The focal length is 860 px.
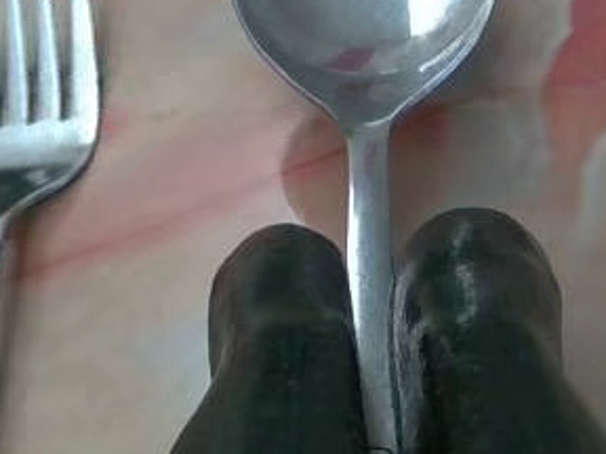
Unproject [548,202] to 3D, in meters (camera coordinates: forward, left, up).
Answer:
(0.114, -0.033, 0.003)

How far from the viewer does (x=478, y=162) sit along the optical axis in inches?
4.68

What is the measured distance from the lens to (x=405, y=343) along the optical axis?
8.7 cm

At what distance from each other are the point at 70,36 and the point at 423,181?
0.066 meters

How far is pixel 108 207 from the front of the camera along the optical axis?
124mm

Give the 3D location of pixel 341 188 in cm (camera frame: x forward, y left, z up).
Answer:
(11.8, -0.5, 0.5)

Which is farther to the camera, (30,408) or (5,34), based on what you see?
(5,34)

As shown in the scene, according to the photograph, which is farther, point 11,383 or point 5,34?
point 5,34

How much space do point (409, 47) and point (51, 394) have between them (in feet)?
0.220

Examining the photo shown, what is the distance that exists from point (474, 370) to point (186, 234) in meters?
0.059

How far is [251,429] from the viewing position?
6.6 cm

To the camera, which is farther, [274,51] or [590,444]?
[274,51]

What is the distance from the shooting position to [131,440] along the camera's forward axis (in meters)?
0.103

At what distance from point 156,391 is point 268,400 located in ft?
0.131

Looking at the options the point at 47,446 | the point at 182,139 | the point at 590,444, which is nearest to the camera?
the point at 590,444

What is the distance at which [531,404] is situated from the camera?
6.6cm

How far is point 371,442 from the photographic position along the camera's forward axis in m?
0.096

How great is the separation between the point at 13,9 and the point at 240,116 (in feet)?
0.156

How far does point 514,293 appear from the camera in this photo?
0.272ft

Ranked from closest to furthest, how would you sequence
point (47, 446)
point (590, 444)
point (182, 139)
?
point (590, 444)
point (47, 446)
point (182, 139)

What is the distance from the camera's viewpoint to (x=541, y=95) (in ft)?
0.407

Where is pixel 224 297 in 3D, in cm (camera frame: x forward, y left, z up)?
(9.9, 0.9, -0.8)

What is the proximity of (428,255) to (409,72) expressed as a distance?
3.8 cm
